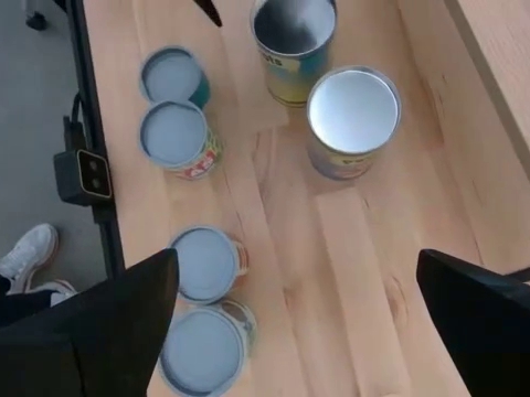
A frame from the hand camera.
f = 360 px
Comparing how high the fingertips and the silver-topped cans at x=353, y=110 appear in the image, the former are lower.
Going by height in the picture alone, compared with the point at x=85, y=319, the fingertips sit higher.
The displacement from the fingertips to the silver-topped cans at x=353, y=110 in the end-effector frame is 2.0 in to the right, 1.0 in up and 6.8 in forward.
